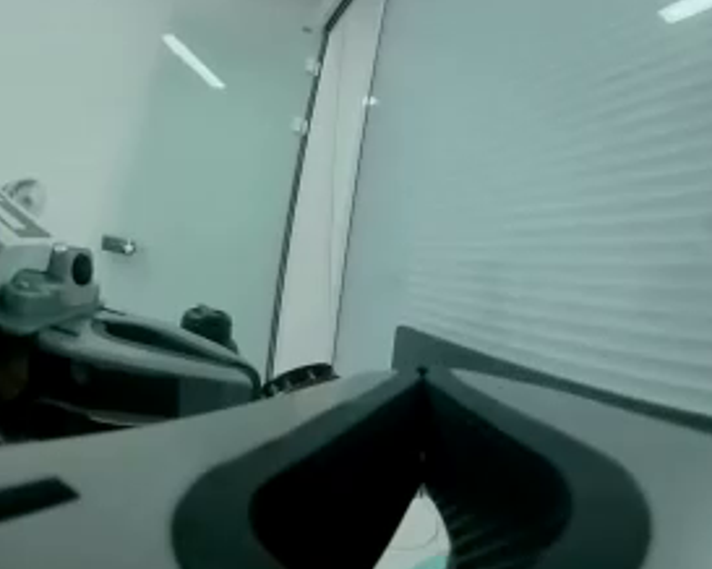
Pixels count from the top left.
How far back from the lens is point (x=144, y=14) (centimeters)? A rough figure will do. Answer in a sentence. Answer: The distance between the lens and point (x=144, y=14) is 155 cm.
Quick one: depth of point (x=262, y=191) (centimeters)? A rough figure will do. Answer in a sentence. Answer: The depth of point (x=262, y=191) is 191 cm.
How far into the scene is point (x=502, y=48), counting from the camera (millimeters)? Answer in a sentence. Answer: The range from the camera to point (x=502, y=48) is 531 mm.
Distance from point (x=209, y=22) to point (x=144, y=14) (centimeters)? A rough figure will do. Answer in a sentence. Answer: In the real scene, point (x=144, y=14) and point (x=209, y=22) are separated by 33 cm, point to point.
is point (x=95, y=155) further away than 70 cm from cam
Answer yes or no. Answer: Yes
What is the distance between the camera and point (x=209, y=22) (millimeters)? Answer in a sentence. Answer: From where the picture was taken, point (x=209, y=22) is about 1666 mm away.
